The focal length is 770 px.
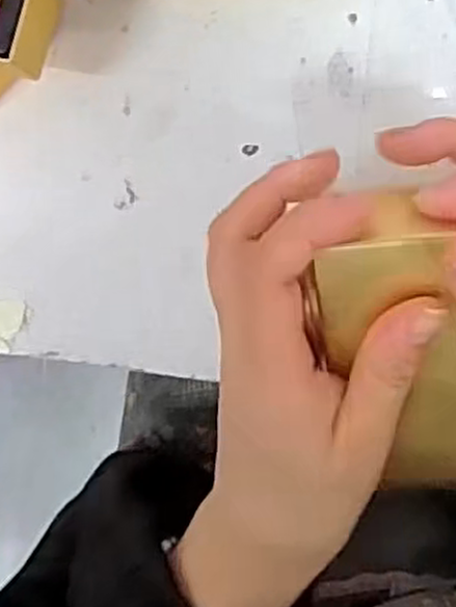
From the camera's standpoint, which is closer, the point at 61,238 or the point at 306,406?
the point at 306,406

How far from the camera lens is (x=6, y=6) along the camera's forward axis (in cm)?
31.8

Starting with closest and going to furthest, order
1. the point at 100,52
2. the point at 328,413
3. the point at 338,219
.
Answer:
the point at 338,219 → the point at 328,413 → the point at 100,52

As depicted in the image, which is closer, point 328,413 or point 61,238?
point 328,413

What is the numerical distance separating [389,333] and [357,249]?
1.06 inches

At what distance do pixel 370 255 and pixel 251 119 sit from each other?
150 mm

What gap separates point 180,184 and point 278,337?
153 millimetres

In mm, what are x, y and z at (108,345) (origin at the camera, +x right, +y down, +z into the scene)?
(-56, 19, 373)

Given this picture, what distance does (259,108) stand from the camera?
1.184 feet

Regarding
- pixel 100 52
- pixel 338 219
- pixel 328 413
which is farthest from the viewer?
pixel 100 52

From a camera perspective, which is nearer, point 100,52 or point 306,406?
point 306,406

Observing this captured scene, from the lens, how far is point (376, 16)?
0.351m

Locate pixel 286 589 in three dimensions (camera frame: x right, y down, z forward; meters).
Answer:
(0.021, 0.099, 0.285)

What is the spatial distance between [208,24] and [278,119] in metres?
0.060

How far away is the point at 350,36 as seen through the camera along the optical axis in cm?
35.3

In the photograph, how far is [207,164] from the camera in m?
0.366

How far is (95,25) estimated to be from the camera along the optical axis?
0.376 meters

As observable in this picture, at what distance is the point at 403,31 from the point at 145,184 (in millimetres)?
144

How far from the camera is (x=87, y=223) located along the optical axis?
37.6cm

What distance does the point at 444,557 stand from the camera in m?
0.411

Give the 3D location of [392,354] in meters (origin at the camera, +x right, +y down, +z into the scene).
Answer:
(0.051, 0.015, 0.239)

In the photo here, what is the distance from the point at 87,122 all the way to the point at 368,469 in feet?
0.718

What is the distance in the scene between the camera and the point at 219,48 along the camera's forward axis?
365mm
